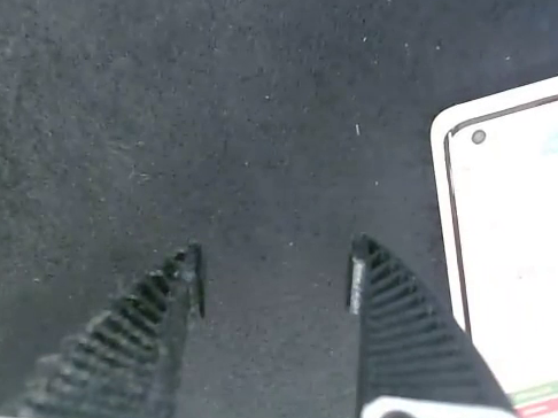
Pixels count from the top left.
The range from the camera to the screen located at 542,265 is 195 mm.
Looking through the camera, point 242,154 is about 167 mm away.
The direct distance between the screen located at 542,265 and the black table located at 116,92 works out to 158 mm.
From the viewpoint of this photo, point 144,333 is 99 mm away.
The black table located at 116,92 lies at roughly 154 mm from the camera.
